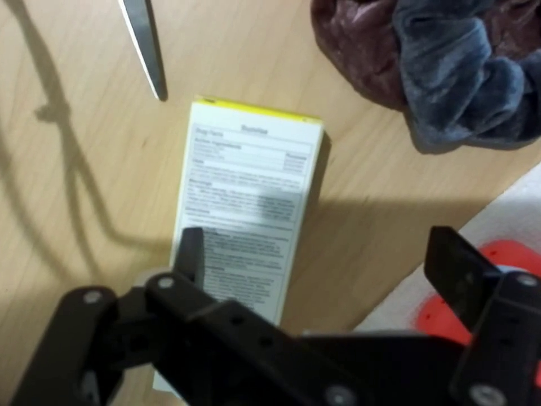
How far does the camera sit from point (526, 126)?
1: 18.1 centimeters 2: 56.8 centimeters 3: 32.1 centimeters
1: 18.1 centimeters
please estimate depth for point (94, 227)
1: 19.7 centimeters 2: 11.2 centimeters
1: 19.7 centimeters
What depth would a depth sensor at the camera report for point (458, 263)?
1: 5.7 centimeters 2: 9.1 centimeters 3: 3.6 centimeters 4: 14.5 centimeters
4: 14.5 centimeters
